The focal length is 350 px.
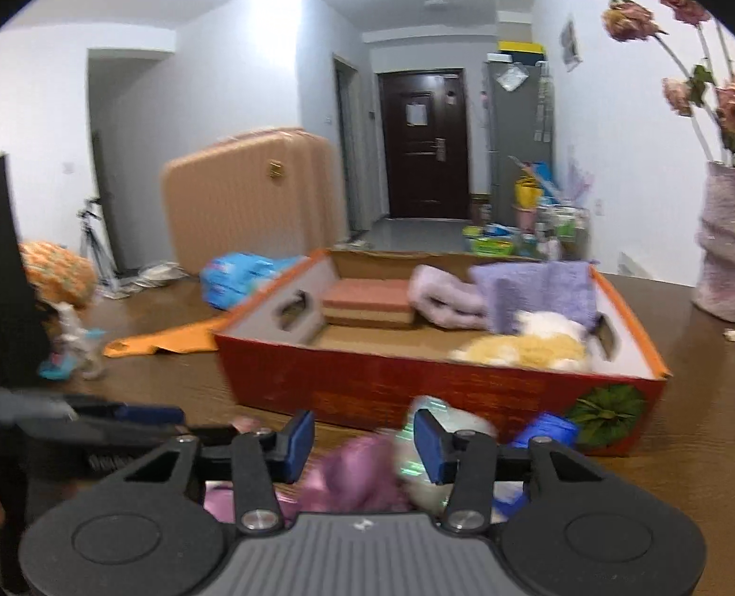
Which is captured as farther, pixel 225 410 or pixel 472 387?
pixel 225 410

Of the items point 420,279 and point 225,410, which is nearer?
point 225,410

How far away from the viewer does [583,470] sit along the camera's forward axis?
0.213 feet

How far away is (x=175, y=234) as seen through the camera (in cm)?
56.7

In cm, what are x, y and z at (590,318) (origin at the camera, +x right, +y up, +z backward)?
(21.3, -1.5, -28.8)

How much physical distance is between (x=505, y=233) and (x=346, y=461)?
2.79 m

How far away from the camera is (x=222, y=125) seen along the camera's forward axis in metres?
2.61

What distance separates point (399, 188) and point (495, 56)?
2.44 meters

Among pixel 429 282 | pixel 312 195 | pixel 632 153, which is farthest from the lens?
pixel 632 153

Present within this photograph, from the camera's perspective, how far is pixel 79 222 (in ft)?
6.28

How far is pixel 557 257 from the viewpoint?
1.78 metres

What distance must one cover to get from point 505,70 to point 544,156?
0.77 m

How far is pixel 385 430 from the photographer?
0.771 feet

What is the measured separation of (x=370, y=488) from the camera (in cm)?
15.0

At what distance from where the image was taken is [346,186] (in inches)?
141.50

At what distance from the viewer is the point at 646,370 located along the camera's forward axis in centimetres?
17.3

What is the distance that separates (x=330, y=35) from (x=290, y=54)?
94.4 cm

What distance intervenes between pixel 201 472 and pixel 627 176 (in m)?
1.60

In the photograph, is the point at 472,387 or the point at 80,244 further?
the point at 80,244

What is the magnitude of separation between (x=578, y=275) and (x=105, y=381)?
1.762 ft

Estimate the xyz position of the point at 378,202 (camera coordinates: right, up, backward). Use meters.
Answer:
(0.142, 1.239, -4.426)

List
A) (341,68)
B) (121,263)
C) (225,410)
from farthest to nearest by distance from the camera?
1. (121,263)
2. (341,68)
3. (225,410)

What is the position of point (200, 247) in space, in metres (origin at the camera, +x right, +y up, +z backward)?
(-0.292, 0.094, -0.565)
